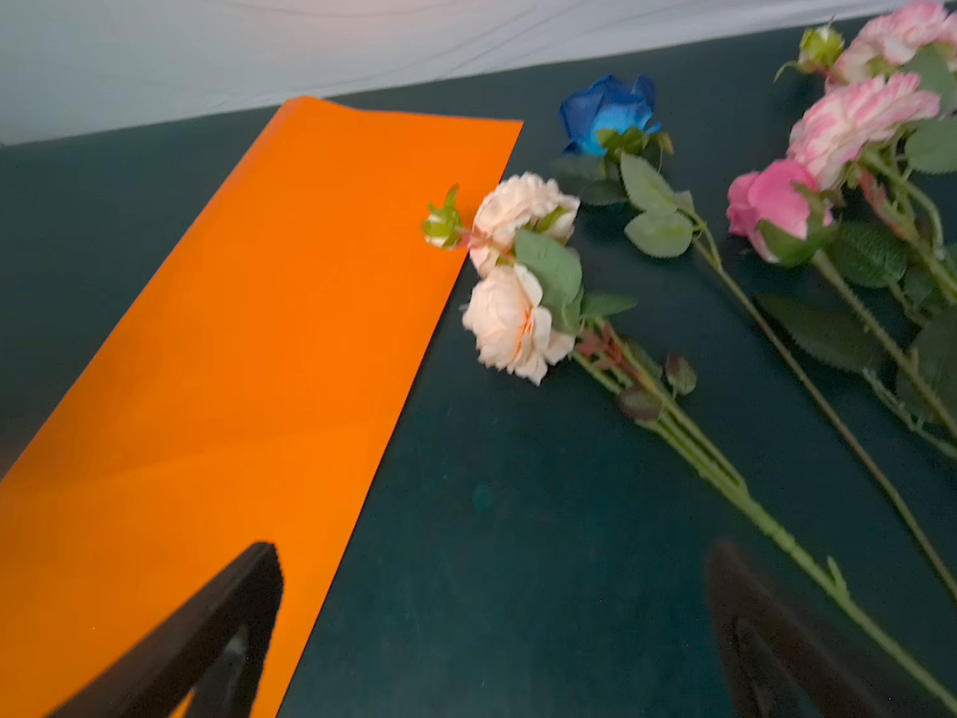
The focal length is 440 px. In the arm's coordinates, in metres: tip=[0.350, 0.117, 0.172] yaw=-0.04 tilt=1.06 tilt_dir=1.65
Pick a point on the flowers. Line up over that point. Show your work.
Flowers: at (516, 317)
Where the gripper would land: (544, 598)
Error right in the picture ≈ 0.000 m
Error up in the picture ≈ 0.133 m
Picture right, in the arm's axes = (cos(yaw), sin(yaw)) = (cos(-0.04), sin(-0.04)) = (0.999, -0.040)
Picture up, in the arm's axes = (-sin(yaw), cos(yaw)) = (0.040, 0.999)
Move = error right × picture right + error up × picture up = 0.000 × (0.999, -0.040) + 0.133 × (0.040, 0.999) = (0.005, 0.133) m
New position = tip + move = (0.350, 0.117) + (0.005, 0.133) = (0.355, 0.250) m
Length of the move = √(0.005² + 0.133²) = 0.133 m
Lined up already (within 0.02 m)? 0.133 ≥ 0.02, so no
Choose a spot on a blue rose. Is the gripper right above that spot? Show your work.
Blue rose: at (607, 113)
Where the gripper would land: (544, 598)
Error right in the picture ≈ 0.076 m
Error up in the picture ≈ 0.279 m
Picture right, in the arm's axes = (cos(yaw), sin(yaw)) = (cos(-0.04), sin(-0.04)) = (0.999, -0.040)
Picture up, in the arm's axes = (-sin(yaw), cos(yaw)) = (0.040, 0.999)
Move = error right × picture right + error up × picture up = 0.076 × (0.999, -0.040) + 0.279 × (0.040, 0.999) = (0.087, 0.276) m
New position = tip + move = (0.350, 0.117) + (0.087, 0.276) = (0.437, 0.393) m
Length of the move = √(0.087² + 0.276²) = 0.289 m
Lined up (within 0.02 m)? 0.289 ≥ 0.02, so no
